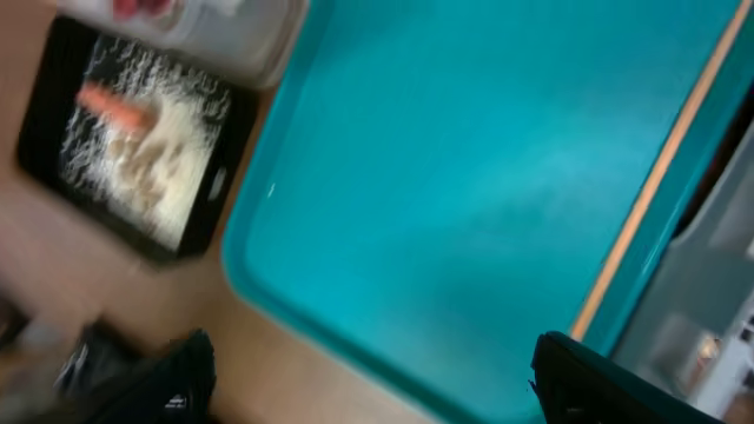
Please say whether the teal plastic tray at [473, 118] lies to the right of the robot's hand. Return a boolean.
True
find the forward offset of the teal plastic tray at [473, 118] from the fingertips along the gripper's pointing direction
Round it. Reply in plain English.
The fingertips would draw level with the teal plastic tray at [473, 118] after a forward move of 21 centimetres.
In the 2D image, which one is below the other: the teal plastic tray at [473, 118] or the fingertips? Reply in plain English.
In the 2D image, the fingertips are below the teal plastic tray at [473, 118].
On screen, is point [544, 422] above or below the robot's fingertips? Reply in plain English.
In the 2D image, point [544, 422] is below the robot's fingertips.
